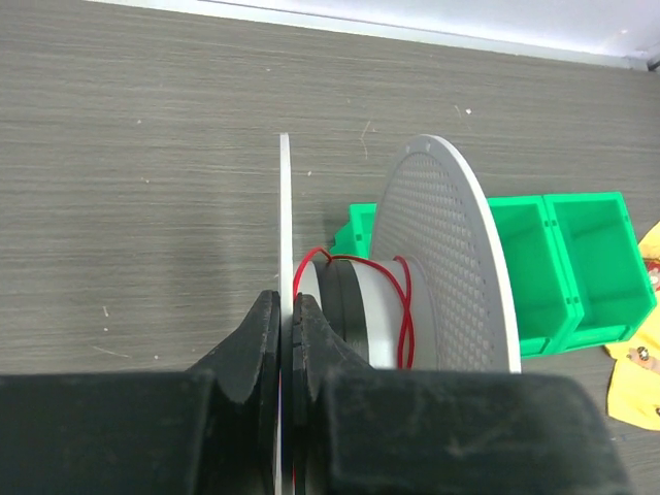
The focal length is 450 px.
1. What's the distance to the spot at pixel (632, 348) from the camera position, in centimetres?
60.7 cm
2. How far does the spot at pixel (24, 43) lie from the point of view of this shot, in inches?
18.2 in
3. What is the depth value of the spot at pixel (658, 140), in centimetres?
74.9 cm
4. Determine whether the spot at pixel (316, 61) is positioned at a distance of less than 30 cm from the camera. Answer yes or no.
no
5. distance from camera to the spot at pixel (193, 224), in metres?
0.470 m
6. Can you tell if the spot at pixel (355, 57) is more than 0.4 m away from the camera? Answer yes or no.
yes
